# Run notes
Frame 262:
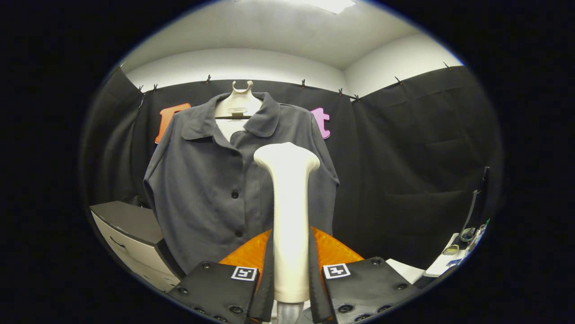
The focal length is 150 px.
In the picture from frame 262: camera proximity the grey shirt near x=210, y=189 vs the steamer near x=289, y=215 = the steamer
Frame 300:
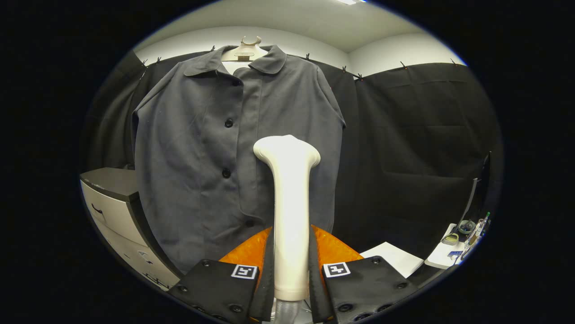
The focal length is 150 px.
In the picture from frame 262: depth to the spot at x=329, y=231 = 0.295 metres
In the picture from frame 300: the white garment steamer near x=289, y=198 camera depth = 0.135 metres
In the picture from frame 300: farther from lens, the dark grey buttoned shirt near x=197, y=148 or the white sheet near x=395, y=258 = the white sheet
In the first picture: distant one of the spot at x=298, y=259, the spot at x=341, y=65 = the spot at x=341, y=65
